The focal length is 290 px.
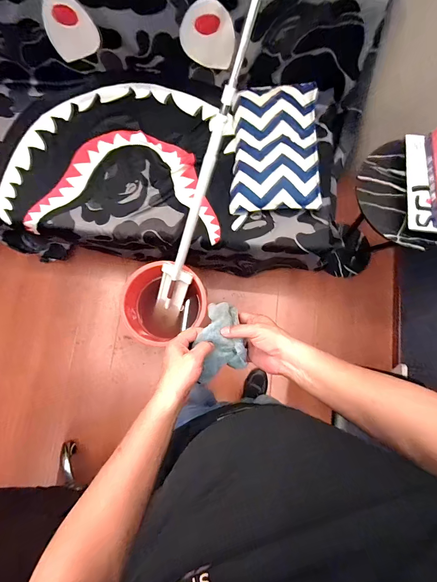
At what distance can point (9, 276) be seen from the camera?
1647 mm

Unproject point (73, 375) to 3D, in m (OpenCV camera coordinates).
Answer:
(-0.763, 0.446, 1.534)

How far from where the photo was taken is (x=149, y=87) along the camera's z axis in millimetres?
1274

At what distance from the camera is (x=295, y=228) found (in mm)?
1162

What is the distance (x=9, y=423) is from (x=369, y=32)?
2.256m

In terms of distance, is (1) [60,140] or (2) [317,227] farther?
(1) [60,140]

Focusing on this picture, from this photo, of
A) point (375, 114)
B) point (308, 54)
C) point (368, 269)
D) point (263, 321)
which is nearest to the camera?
point (263, 321)

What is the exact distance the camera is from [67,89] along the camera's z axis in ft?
4.247

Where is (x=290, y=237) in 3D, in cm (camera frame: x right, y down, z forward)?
(28.6, -21.2, 116.1)

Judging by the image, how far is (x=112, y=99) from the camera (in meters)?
1.296

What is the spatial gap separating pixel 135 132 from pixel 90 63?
321 mm

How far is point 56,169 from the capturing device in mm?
1264

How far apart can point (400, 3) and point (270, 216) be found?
807 mm

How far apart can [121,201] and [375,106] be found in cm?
114.7

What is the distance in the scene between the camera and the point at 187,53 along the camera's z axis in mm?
1135

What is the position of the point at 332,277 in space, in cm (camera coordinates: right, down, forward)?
(60.1, -7.0, 154.5)

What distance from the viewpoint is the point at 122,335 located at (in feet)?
4.924

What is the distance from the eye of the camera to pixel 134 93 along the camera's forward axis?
4.246 feet

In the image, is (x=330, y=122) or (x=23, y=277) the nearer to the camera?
(x=330, y=122)

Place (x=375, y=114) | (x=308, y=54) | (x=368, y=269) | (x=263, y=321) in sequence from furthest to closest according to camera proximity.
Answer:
(x=368, y=269) > (x=375, y=114) > (x=308, y=54) > (x=263, y=321)

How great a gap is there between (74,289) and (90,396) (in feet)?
1.905

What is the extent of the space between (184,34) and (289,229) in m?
0.820
